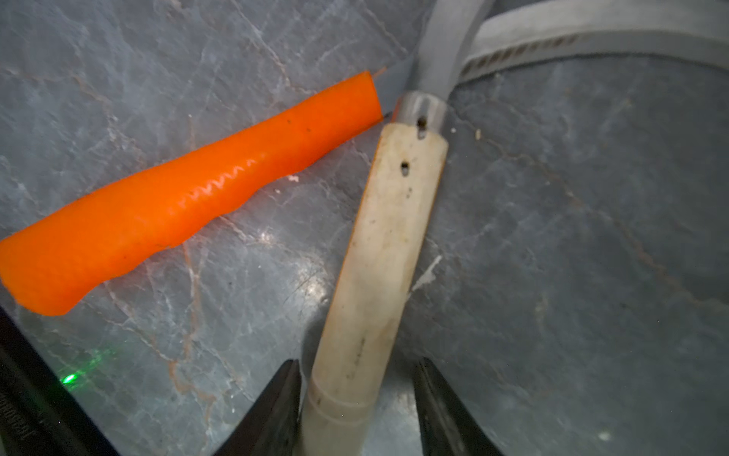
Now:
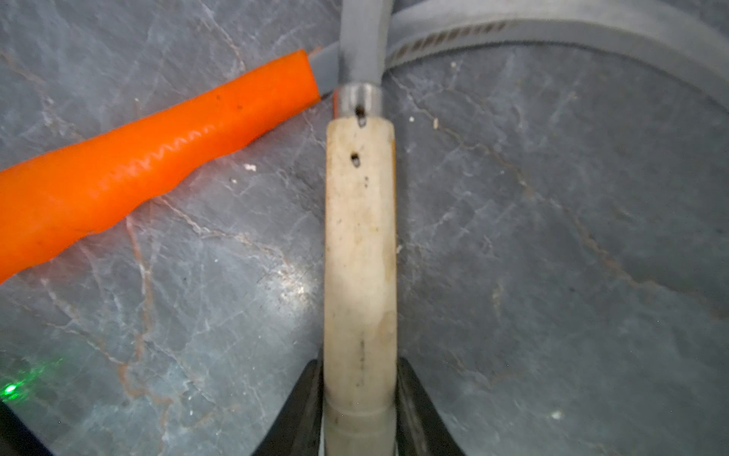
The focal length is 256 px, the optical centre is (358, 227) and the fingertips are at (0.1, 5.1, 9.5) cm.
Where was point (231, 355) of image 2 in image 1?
[272, 357]
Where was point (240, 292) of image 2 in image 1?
[282, 297]
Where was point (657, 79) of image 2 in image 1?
[722, 84]
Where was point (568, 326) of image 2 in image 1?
[619, 344]
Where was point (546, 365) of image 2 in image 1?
[594, 383]
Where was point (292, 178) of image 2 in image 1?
[333, 188]
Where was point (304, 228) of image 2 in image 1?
[343, 237]
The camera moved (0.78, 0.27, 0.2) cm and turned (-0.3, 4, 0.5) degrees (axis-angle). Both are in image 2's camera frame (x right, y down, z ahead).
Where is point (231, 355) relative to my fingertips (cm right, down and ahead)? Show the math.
Same point in image 1: (272, 357)
Lens distortion: small
Corrected for the turn = (272, 357) rotated by (0.3, -4, -0.5) degrees = (253, 360)
Shift in x = 253 − 231 = 22 px
Pixels from centre = 253 − 358 = -105 px
Depth = (focal length × move right − pixels from centre × move ahead) / shift = (256 × 0.78 − (-105) × 0.2) / 22 = (199.68 − (-21)) / 22 = 220.68 / 22 = 10.0 cm
Right of the camera ≈ -4.9 cm
Down from the camera ≈ 4.7 cm
Offset = (right, down, depth) − fingertips = (-4.9, 4.7, 10.0) − (0.1, 5.1, 9.5) = (-5.0, -0.4, 0.5) cm
Between the fingers? no
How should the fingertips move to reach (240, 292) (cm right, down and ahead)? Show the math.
Same point in image 1: (282, 297)
Lens distortion: small
Corrected for the turn = (282, 297) rotated by (0.3, -4, -0.5) degrees = (263, 298)
Shift in x = 263 − 240 = 23 px
Pixels from centre = 263 − 358 = -95 px
Depth = (focal length × move right − pixels from centre × move ahead) / shift = (256 × 0.78 − (-95) × 0.2) / 23 = (199.68 − (-19)) / 23 = 218.68 / 23 = 9.5 cm
Right of the camera ≈ -4.4 cm
Down from the camera ≈ 2.2 cm
Offset = (right, down, depth) − fingertips = (-4.4, 2.2, 9.5) − (0.1, 5.1, 9.5) = (-4.5, -2.9, 0.0) cm
Between the fingers? no
